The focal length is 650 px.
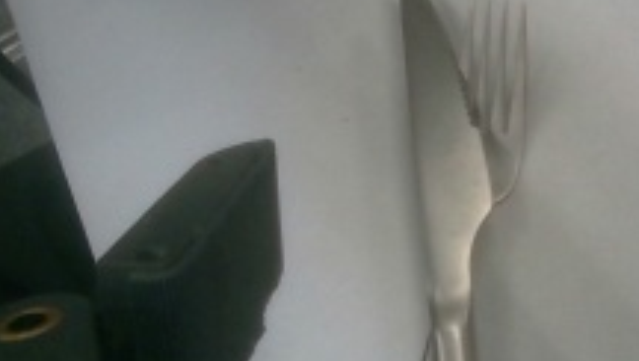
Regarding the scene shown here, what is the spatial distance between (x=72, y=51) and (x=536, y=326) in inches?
8.23

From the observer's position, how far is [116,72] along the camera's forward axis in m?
0.261

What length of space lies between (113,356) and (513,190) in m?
0.139

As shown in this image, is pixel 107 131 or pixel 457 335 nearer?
pixel 457 335

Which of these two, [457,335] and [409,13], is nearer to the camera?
[457,335]

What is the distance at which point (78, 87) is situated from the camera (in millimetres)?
262

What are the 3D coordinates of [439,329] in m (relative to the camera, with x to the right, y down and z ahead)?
(0.031, 0.038, 0.162)

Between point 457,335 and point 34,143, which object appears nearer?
point 457,335

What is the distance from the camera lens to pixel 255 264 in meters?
0.094

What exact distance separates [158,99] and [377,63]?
0.270ft

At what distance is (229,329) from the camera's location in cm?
8.4

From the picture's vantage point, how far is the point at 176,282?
0.231 feet

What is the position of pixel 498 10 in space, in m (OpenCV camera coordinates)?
(0.063, -0.060, 0.219)

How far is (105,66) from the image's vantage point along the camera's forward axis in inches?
10.38

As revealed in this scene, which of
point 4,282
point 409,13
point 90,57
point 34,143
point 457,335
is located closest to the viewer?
point 457,335

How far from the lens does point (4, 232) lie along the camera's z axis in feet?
1.081

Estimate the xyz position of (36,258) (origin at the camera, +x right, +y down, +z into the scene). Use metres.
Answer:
(-0.122, 0.034, 0.311)

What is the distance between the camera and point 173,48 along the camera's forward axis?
0.257 metres

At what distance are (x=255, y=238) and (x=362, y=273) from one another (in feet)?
0.327

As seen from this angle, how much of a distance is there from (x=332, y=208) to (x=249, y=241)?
0.368 feet

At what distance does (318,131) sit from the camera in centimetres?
21.8

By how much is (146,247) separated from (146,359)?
12 mm

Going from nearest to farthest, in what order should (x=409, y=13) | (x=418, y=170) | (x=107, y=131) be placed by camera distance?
(x=418, y=170) → (x=409, y=13) → (x=107, y=131)
